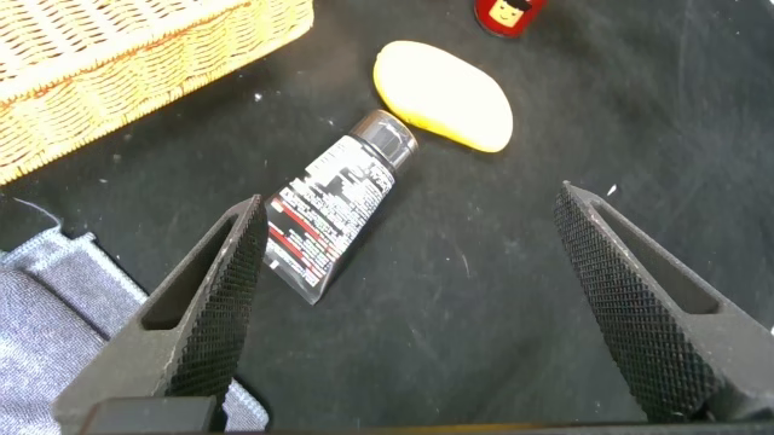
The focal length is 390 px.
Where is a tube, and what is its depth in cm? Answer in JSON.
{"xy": [321, 209], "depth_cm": 25.6}
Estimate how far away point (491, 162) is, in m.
0.331
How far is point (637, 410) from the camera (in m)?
0.295
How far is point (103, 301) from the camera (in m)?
0.220
